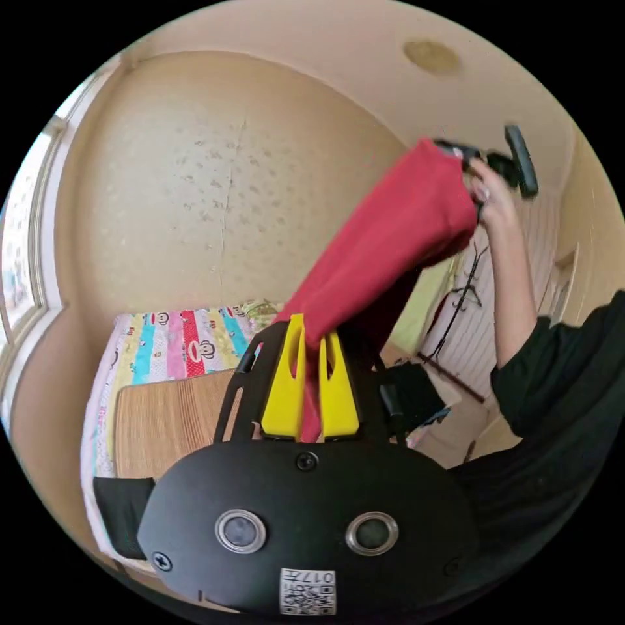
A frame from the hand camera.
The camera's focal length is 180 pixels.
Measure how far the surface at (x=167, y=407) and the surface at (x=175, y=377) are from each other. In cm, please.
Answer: 18.7 centimetres
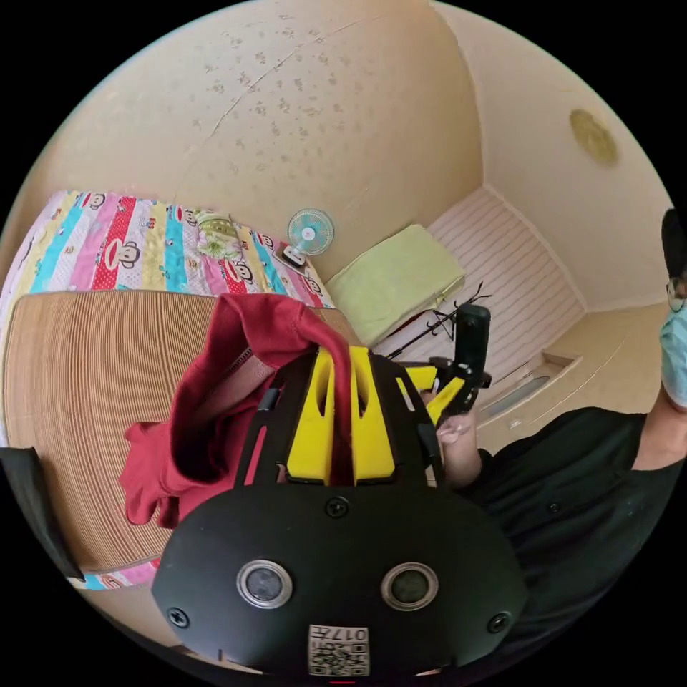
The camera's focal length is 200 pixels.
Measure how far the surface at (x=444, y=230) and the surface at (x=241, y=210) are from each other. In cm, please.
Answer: 235.0 centimetres
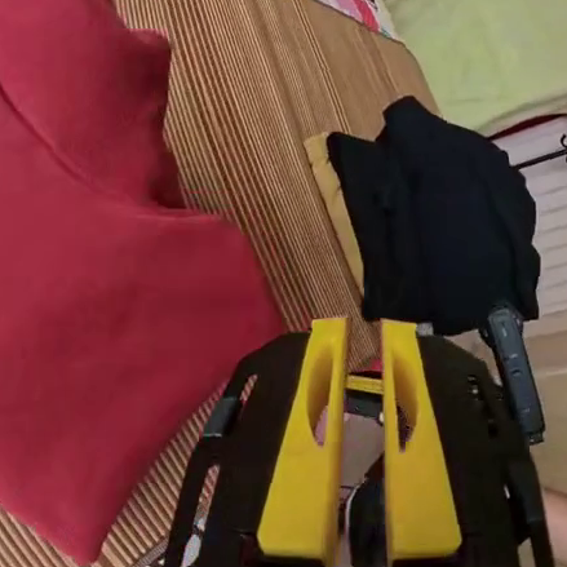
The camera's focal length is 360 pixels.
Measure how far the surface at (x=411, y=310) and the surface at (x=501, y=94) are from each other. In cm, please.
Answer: 177.3 centimetres
